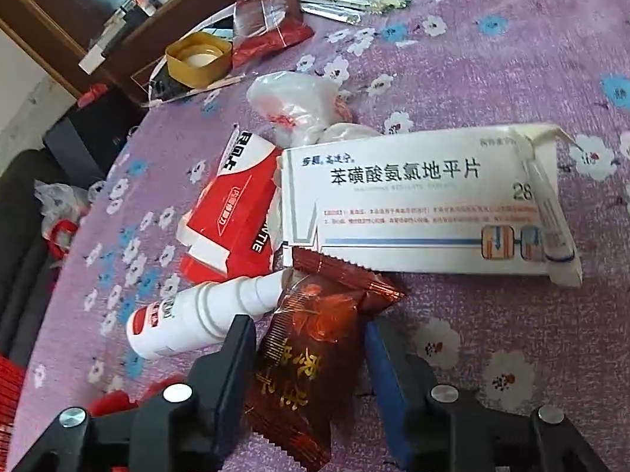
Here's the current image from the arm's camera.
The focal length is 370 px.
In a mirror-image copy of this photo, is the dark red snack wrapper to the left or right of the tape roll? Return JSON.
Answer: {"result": "left"}
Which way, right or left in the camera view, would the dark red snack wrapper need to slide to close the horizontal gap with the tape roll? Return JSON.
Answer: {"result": "left"}
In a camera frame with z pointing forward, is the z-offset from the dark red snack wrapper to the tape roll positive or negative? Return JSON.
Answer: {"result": "positive"}
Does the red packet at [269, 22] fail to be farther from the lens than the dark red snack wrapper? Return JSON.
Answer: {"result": "no"}
